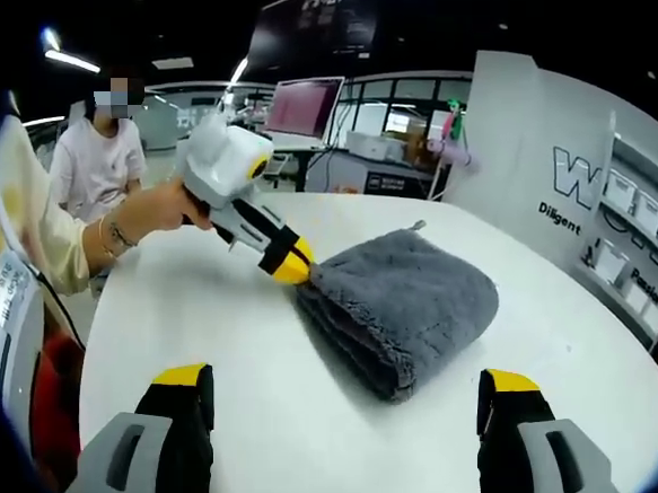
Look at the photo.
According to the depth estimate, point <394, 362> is 143 millimeters from the camera.
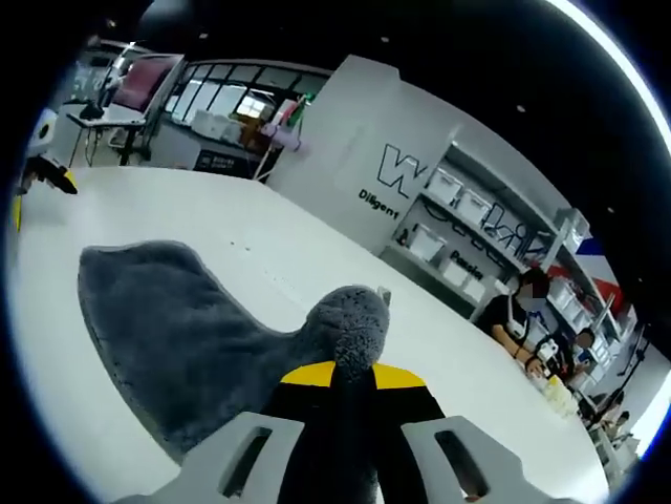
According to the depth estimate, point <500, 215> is 2164 millimeters from the camera.
